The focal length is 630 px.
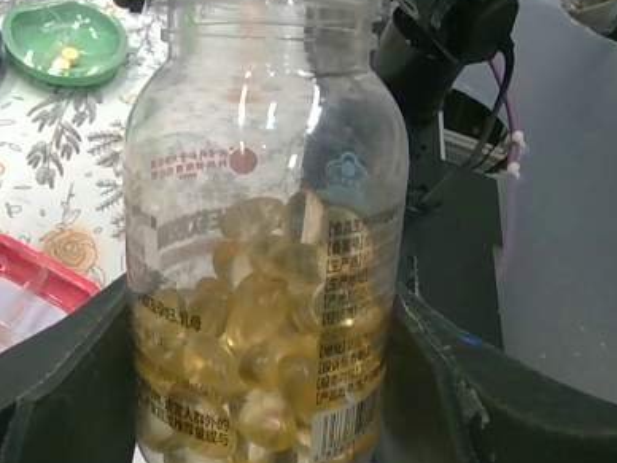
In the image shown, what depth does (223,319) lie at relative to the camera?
97mm

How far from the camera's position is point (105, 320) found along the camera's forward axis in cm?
10.7

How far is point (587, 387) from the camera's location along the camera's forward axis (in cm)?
37.4

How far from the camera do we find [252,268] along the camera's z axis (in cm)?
9.4

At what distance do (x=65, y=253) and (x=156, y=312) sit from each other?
225 millimetres

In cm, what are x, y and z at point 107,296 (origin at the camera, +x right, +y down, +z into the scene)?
(-3.9, 1.3, 12.0)

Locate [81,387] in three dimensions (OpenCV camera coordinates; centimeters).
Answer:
(-3.4, 2.3, 9.2)

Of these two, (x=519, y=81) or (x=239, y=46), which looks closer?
(x=239, y=46)

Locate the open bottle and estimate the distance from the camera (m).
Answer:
[263,142], 0.088 m

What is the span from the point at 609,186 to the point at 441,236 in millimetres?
185

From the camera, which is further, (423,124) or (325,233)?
(423,124)

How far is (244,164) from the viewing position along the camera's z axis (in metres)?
0.089

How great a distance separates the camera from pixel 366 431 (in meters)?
0.116

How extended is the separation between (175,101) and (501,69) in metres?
0.516

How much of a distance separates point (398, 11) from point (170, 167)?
35.1 centimetres

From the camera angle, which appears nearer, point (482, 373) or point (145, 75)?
point (482, 373)

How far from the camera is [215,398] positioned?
0.336 feet

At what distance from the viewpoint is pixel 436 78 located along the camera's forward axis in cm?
41.8
